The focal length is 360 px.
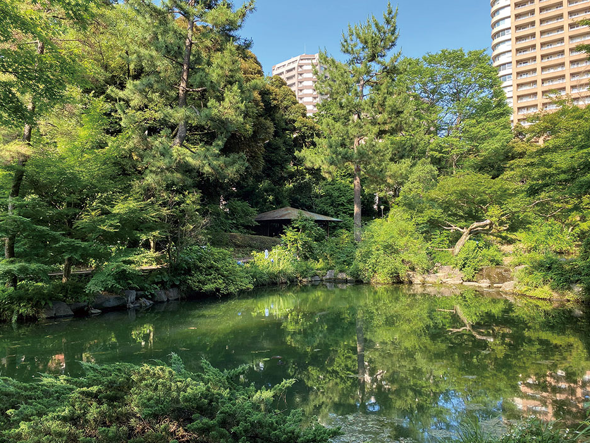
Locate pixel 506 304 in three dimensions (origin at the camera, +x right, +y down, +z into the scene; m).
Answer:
(4.83, 1.88, 8.16)

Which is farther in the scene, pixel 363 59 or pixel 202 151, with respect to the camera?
pixel 363 59

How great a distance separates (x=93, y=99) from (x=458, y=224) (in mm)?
12185

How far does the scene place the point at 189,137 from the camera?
1262 centimetres

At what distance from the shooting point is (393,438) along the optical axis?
247 centimetres

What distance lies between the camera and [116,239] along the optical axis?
26.8ft

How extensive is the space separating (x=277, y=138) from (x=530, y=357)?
16246 millimetres

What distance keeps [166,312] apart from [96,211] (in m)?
2.65

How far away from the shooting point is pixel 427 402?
10.1 ft

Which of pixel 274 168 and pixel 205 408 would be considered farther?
pixel 274 168

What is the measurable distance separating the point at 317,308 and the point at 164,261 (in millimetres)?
4615

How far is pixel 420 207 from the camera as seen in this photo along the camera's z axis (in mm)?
14245

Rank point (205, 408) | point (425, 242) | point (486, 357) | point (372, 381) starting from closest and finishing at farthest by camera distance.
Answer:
point (205, 408) → point (372, 381) → point (486, 357) → point (425, 242)

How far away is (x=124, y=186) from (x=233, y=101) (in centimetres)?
409

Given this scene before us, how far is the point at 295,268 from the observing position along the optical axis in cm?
1281

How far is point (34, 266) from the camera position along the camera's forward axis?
622cm

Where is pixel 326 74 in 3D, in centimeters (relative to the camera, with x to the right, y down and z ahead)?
(136, -634, 1536)

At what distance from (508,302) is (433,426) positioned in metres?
6.92

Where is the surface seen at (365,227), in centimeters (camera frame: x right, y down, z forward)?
(289, 25, 1468)

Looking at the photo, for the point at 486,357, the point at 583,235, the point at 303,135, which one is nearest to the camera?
the point at 486,357

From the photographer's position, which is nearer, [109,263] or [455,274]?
[109,263]

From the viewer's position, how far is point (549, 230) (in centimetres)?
1013

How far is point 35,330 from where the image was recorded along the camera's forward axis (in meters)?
6.07
